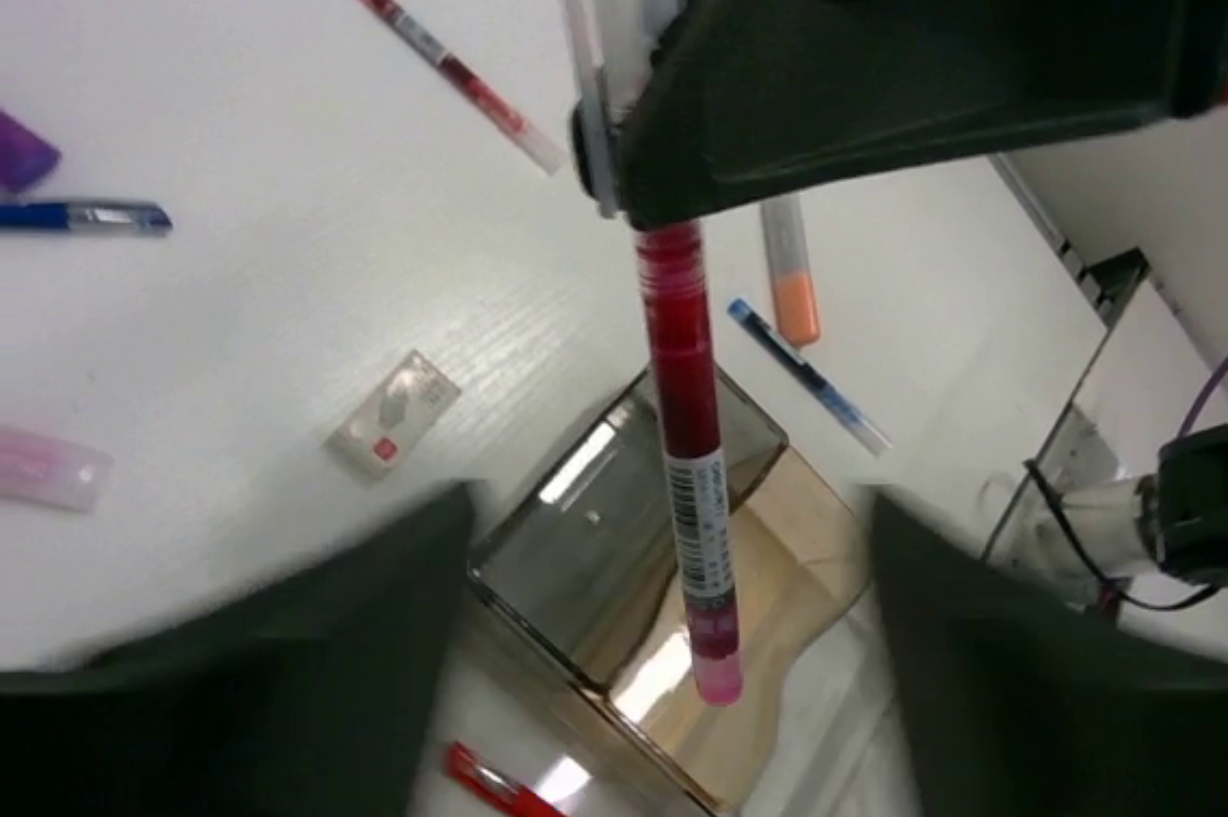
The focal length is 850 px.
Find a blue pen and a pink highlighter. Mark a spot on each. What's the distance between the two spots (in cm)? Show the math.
Blue pen: at (742, 314), depth ≈ 52.3 cm
Pink highlighter: at (55, 472), depth ≈ 31.9 cm
Gap in the image plane ≈ 28.3 cm
Depth gap = 52.3 - 31.9 = 20.4 cm
Straight-line distance = √(gap in the image plane² + depth gap²) = √(28.3² + 20.4²) = 34.9 cm
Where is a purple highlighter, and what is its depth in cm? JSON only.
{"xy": [27, 156], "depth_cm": 33.7}
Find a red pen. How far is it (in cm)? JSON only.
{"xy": [511, 124], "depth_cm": 47.2}
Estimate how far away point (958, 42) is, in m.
0.111
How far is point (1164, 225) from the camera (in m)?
0.765
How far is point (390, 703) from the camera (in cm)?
10.1
